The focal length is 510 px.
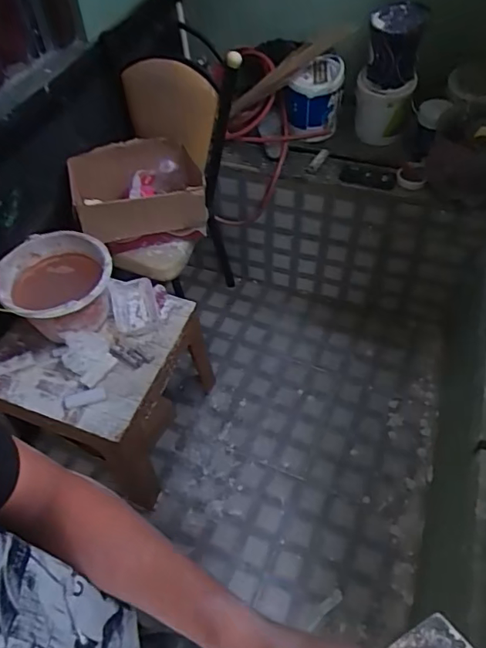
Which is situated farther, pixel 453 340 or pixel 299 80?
pixel 453 340

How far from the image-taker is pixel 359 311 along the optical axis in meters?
1.944

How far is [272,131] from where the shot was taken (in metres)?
1.640

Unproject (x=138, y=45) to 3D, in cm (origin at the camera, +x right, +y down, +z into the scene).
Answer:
(-26.4, -70.4, 130.1)

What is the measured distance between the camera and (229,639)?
1.137 feet

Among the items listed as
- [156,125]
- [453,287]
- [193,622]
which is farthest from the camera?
[453,287]

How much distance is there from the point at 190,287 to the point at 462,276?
38.55 inches

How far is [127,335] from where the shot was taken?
133.7 centimetres

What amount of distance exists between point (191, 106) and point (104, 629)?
49.16 inches

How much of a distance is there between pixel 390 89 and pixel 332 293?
0.723 metres

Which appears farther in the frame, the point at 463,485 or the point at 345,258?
the point at 345,258

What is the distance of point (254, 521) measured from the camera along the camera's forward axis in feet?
4.968

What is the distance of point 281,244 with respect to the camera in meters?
1.842

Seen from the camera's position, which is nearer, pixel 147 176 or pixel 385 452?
pixel 147 176

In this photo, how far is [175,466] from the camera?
159.5 centimetres

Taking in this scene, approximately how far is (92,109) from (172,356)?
0.688 m

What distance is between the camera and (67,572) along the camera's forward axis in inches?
16.23

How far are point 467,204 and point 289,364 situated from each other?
766 mm

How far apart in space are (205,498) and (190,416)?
0.874 feet

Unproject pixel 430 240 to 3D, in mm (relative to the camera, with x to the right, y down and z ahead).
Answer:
(596, -267, 1640)

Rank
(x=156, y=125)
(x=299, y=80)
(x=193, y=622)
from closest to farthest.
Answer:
(x=193, y=622), (x=156, y=125), (x=299, y=80)

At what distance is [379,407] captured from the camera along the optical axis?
175.2cm

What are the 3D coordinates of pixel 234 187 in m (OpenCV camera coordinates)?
(-0.026, -0.446, 1.675)
